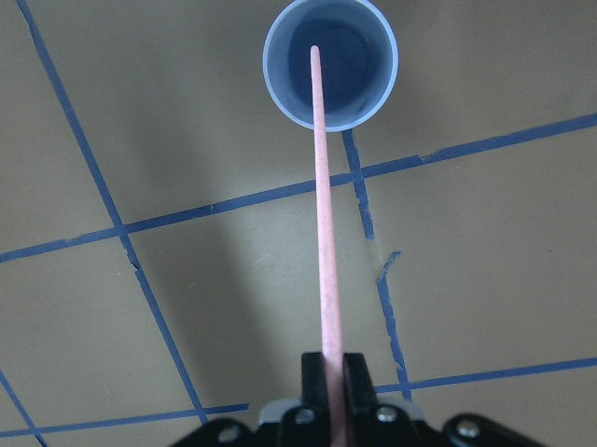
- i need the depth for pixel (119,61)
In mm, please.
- About 369 mm.
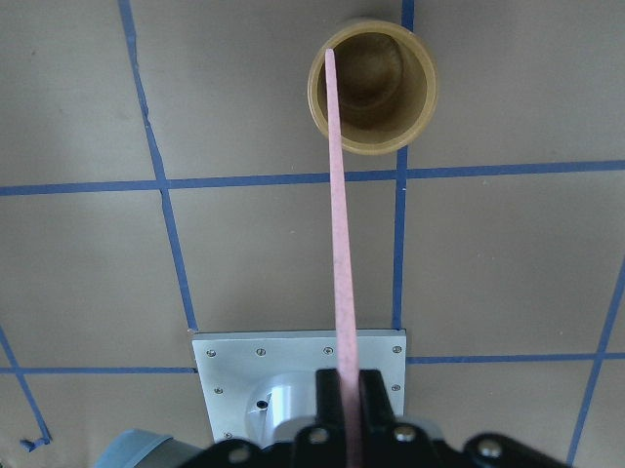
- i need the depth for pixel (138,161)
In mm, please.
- About 443 mm.
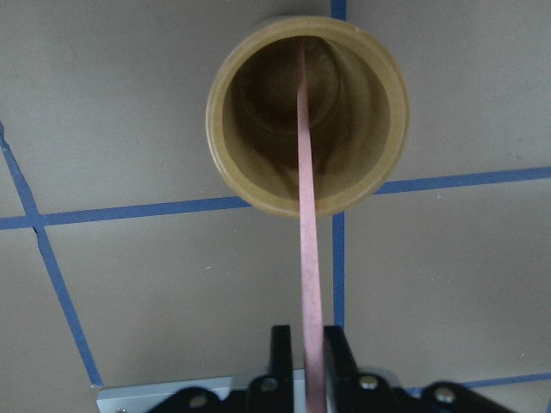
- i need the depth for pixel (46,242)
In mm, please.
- About 318 mm.
